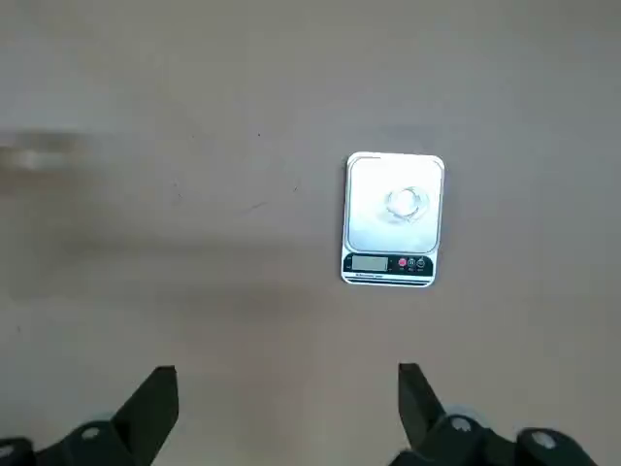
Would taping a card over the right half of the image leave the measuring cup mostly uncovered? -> no
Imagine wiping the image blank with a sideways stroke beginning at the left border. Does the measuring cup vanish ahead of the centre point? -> no
